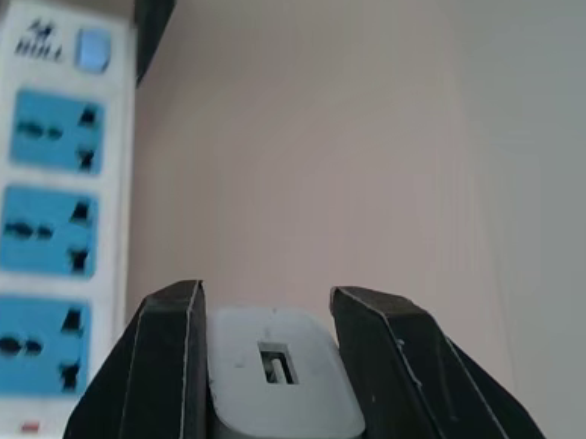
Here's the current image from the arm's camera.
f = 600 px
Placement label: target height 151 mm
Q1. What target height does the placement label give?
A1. 151 mm

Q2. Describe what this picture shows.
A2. Two dark gripper fingers reach in from the bottom, with a rounded white piece that has a small rectangular slot between them. A white power strip with blue socket panels runs down the left side. The background is a plain, pale surface that looks pinkish in the middle and greyer on the right.

Q3. From where this photo was taken, how far away is the point located at (x=277, y=404)? Give it in millimeters.
A3. roughly 80 millimeters

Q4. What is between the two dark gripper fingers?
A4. A white object with a small slot

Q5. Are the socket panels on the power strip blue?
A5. Yes, the socket panels are blue.

Q6. Tell me the distance between the camera and the spot at pixel (x=23, y=294). Give it in millimeters.
A6. roughly 195 millimeters

